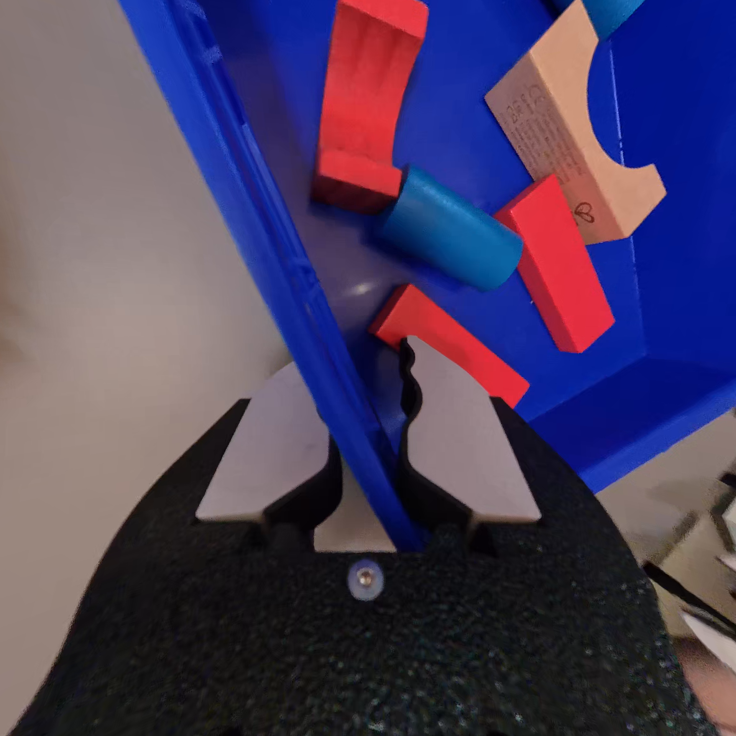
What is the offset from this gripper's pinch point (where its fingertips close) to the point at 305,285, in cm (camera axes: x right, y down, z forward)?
(-1.6, -1.1, -6.2)

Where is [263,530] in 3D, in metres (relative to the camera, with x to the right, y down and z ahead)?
(-0.021, 0.033, 0.062)

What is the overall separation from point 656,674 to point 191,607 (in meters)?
0.066

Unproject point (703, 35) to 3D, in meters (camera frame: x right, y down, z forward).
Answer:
(0.139, -0.138, 0.128)

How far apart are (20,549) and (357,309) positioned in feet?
0.614

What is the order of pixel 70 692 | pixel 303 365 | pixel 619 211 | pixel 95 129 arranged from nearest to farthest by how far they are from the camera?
pixel 70 692
pixel 303 365
pixel 95 129
pixel 619 211

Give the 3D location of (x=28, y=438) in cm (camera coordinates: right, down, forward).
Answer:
(-14.3, 3.0, 13.0)

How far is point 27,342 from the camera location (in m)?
0.122

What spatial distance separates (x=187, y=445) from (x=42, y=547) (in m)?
0.076

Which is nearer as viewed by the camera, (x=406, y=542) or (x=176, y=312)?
(x=406, y=542)

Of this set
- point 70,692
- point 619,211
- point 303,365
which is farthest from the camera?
point 619,211

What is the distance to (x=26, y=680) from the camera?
153 millimetres

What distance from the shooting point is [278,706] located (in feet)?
0.123

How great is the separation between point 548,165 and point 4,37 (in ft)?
0.690

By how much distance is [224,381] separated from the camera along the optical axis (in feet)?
0.490

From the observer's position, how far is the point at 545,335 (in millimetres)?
185

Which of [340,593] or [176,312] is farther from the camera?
[176,312]

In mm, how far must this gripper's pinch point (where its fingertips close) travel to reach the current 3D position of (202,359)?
77

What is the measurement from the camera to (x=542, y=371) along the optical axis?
190 mm

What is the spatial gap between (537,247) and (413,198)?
7.5 centimetres

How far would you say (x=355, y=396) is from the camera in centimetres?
9.3

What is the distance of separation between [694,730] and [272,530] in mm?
65

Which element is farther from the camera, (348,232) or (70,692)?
(348,232)

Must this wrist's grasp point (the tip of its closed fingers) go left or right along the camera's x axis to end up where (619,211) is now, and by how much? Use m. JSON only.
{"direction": "right", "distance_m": 0.117}

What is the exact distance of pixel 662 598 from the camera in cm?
80.9

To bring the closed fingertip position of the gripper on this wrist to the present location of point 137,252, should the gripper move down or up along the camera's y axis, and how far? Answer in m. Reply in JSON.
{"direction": "up", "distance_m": 0.037}

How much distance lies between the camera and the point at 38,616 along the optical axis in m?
0.148
